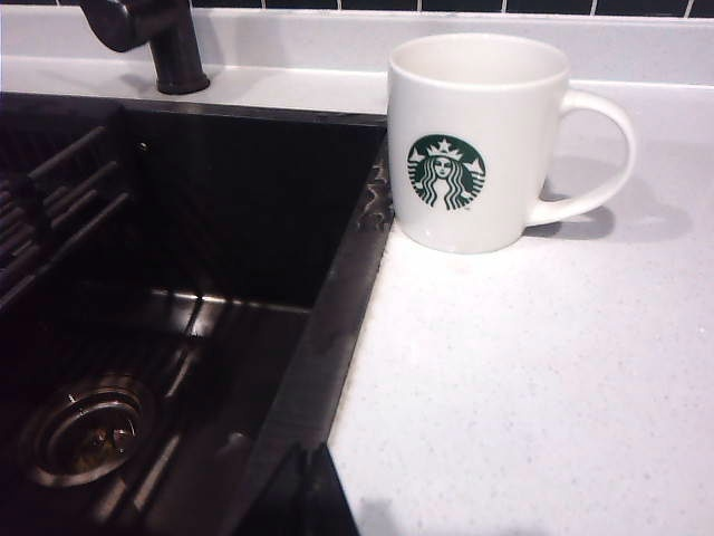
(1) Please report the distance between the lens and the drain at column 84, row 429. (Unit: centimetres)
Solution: 45.1 centimetres.
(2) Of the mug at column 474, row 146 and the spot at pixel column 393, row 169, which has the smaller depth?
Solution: The mug at column 474, row 146.
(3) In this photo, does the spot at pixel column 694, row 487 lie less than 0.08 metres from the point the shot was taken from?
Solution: Nope.
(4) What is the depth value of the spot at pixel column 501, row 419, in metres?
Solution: 0.192 metres.
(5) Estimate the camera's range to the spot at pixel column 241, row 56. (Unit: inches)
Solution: 20.7 inches.
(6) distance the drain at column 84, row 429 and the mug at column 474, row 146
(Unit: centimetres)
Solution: 42.0 centimetres.
